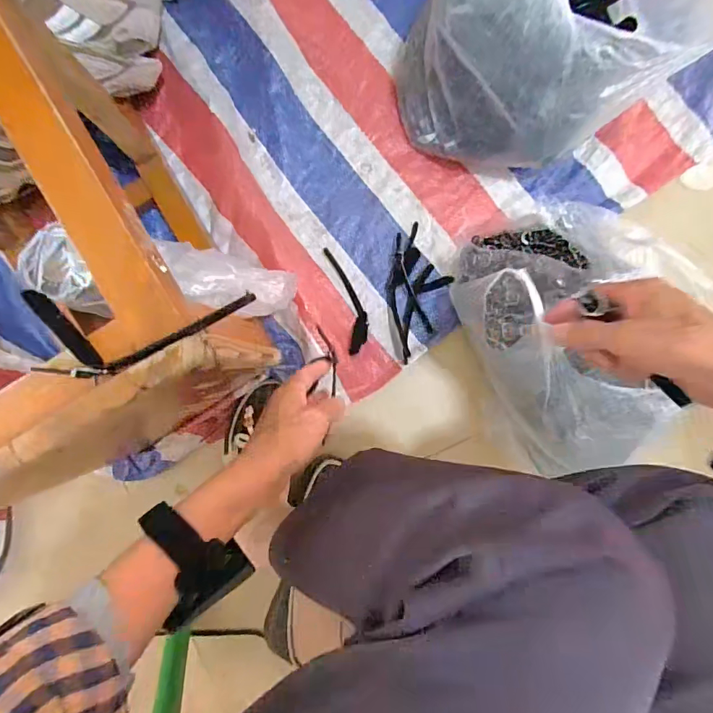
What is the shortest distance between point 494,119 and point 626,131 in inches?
8.63

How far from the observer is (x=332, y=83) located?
594mm

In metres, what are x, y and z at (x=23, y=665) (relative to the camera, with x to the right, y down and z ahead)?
(-0.160, 0.148, 0.216)

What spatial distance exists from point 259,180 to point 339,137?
11.8 centimetres

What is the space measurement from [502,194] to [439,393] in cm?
27.6

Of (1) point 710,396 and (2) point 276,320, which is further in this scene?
(2) point 276,320

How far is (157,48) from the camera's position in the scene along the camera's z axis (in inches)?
22.00

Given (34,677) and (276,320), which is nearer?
(34,677)

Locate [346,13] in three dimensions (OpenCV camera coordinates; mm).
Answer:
(-13, -453, 595)

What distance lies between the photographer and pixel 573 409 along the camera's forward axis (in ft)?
1.640

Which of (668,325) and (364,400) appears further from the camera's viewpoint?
(364,400)

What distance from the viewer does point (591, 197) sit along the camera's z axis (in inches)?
23.32

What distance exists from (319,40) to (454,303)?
38.6 cm

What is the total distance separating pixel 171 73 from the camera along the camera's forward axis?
559 millimetres

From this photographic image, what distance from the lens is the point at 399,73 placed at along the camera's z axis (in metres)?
0.566

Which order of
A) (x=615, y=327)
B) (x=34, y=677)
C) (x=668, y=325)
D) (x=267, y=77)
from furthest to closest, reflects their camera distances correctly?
(x=267, y=77), (x=615, y=327), (x=668, y=325), (x=34, y=677)

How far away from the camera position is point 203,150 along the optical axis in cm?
56.9

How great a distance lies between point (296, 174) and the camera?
583 millimetres

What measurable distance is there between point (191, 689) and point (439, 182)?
73.2cm

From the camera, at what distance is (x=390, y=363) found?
0.581 m

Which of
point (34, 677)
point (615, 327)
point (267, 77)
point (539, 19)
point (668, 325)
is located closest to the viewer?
point (34, 677)

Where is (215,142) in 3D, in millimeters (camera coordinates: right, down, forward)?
(-175, -264, 556)

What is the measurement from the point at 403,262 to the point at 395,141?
167mm
